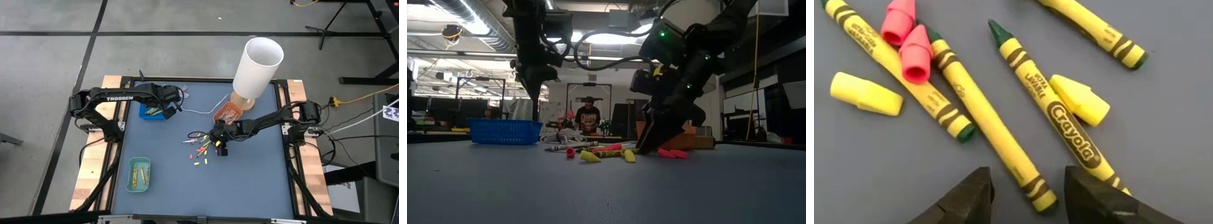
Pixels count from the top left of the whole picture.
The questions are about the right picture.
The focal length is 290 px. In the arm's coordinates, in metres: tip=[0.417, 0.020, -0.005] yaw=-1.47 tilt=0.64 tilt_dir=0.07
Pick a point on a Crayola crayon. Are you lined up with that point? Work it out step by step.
Crayola crayon: at (1064, 129)
Spot straight below the gripper: (1027, 186)
Offset right in the picture ~ 0.014 m
Offset up in the picture ~ 0.021 m
Picture right, in the arm's axes = (cos(yaw), sin(yaw)) = (cos(-1.47), sin(-1.47)) = (0.101, -0.995)
Picture up, in the arm's axes = (-sin(yaw), cos(yaw)) = (0.995, 0.101)
Move = offset right * picture right + offset up * picture up = 0.014 * (0.101, -0.995) + 0.021 * (0.995, 0.101) = (0.022, -0.012) m
New position = tip + move = (0.417, 0.020) + (0.022, -0.012) = (0.439, 0.008) m
Distance to move = sqrt(0.022**2 + (-0.012)**2) = 0.025 m
Lined up (within 0.02 m)? 0.025 >= 0.02, so no
